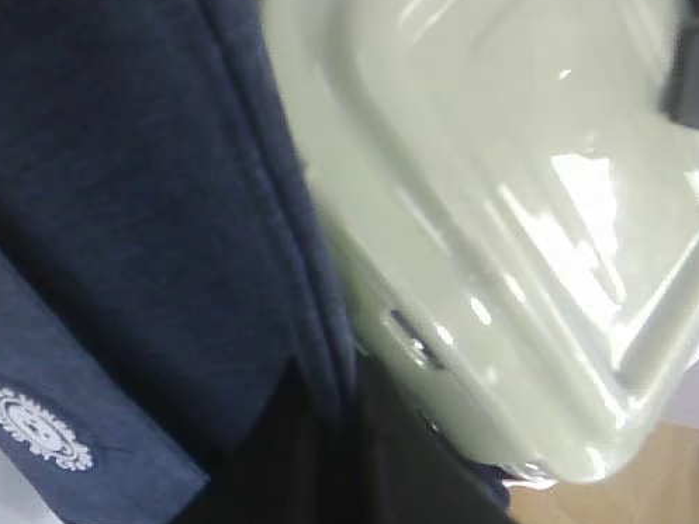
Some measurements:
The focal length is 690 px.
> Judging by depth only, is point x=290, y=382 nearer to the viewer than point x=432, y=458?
No.
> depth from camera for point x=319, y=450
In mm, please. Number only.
90
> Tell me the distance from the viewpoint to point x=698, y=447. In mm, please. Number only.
2027
